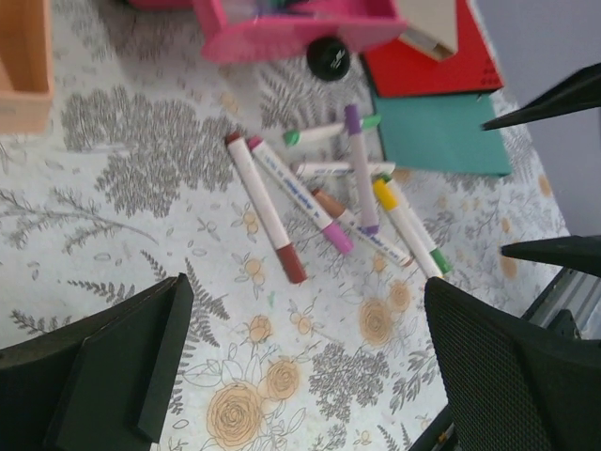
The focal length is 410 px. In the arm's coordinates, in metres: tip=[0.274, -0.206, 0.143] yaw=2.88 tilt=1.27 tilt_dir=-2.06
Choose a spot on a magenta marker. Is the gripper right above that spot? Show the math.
Magenta marker: pixel (277, 169)
Where the gripper would land: (176, 314)
Offset right in the picture ≈ 0.063 m
Offset up in the picture ≈ 0.115 m
Picture right, in the arm's axes = (cos(yaw), sin(yaw)) = (cos(2.88), sin(2.88)) = (-0.966, 0.259)
Picture up, in the arm's axes = (-sin(yaw), cos(yaw)) = (-0.259, -0.966)
Move = offset right * picture right + offset up * picture up = 0.063 * (-0.966, 0.259) + 0.115 * (-0.259, -0.966) = (-0.091, -0.095) m
Goal = tip + move = (0.274, -0.206) + (-0.091, -0.095) = (0.183, -0.301) m
Length of the move = sqrt((-0.091)^2 + (-0.095)^2) = 0.132 m
Lined up (within 0.02 m)? 0.132 >= 0.02, so no
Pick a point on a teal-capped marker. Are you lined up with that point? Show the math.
Teal-capped marker: pixel (442, 263)
Where the gripper would land: (176, 314)
Offset right in the picture ≈ 0.268 m
Offset up in the picture ≈ 0.071 m
Picture right, in the arm's axes = (cos(yaw), sin(yaw)) = (cos(2.88), sin(2.88)) = (-0.966, 0.259)
Picture up, in the arm's axes = (-sin(yaw), cos(yaw)) = (-0.259, -0.966)
Move = offset right * picture right + offset up * picture up = 0.268 * (-0.966, 0.259) + 0.071 * (-0.259, -0.966) = (-0.277, 0.001) m
Goal = tip + move = (0.274, -0.206) + (-0.277, 0.001) = (-0.003, -0.205) m
Length of the move = sqrt((-0.277)^2 + 0.001^2) = 0.277 m
Lined up (within 0.02 m)? 0.277 >= 0.02, so no
